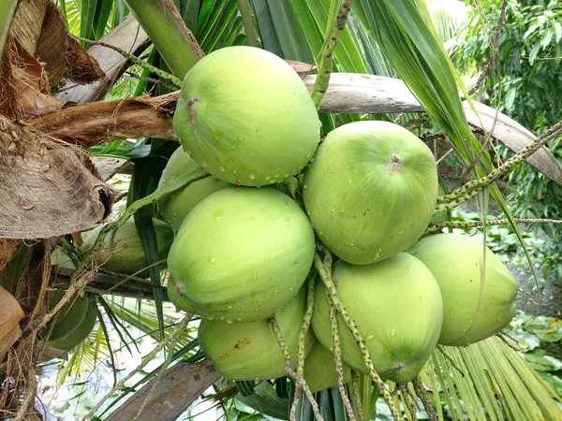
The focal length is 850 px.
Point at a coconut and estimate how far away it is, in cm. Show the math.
Position in the image: (243, 253)
Edges: (181, 290), (304, 215)
Apparent span = √((304 - 181)² + (290 - 215)²) = 144 px
Real span ≈ 20.0 cm
Depth = focal length · real span / apparent span = 850 · 20.0 / 144 = 118.1 cm
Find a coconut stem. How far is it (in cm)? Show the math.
Position in the image: (301, 341)
Edges: (293, 418), (312, 276)
Apparent span = √((312 - 293)² + (418 - 276)²) = 143 px
Real span ≈ 20.5 cm
Depth = focal length · real span / apparent span = 850 · 20.5 / 143 = 121.9 cm
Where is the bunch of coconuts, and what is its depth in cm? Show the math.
Position in the image: (282, 230)
Edges: (173, 122), (480, 339)
Apparent span = √((480 - 173)² + (339 - 122)²) = 376 px
Real span ≈ 53.3 cm
Depth = focal length · real span / apparent span = 850 · 53.3 / 376 = 120.5 cm
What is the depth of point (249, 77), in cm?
116.7
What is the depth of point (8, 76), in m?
1.24
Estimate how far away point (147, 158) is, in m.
1.75
